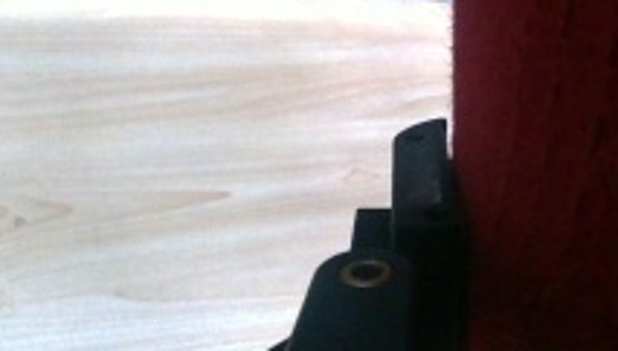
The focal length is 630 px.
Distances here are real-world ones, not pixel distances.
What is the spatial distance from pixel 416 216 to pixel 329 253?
0.232 meters

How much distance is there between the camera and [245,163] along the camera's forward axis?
0.348m

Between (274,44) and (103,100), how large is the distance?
0.120 m

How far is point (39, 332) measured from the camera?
267mm

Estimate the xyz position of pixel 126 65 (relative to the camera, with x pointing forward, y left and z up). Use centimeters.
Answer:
(39.0, 10.5, 6.5)

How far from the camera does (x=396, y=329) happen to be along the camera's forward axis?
63 mm

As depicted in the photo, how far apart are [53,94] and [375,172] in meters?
0.179

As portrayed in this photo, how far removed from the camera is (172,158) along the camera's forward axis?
1.127 feet

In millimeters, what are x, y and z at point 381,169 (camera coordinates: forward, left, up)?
(364, -43, 3)

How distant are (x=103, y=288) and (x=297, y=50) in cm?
21.2

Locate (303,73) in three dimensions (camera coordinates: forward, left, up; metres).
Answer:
(0.414, 0.002, 0.066)

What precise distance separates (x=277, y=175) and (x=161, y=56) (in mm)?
116

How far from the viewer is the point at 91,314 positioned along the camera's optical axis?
0.903ft

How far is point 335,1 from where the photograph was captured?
0.488 meters

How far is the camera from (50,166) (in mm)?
327

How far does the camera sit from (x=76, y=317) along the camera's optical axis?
0.897ft

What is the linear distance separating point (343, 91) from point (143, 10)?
143 mm

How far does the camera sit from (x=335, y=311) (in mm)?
67

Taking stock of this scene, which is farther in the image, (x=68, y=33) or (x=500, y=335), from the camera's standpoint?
(x=68, y=33)
